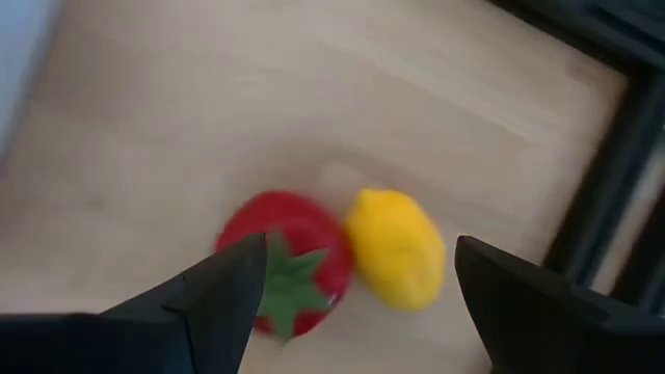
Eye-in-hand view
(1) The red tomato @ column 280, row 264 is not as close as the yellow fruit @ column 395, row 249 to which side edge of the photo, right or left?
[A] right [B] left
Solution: A
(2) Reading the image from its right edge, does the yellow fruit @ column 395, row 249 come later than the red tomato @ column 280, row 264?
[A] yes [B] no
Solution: B
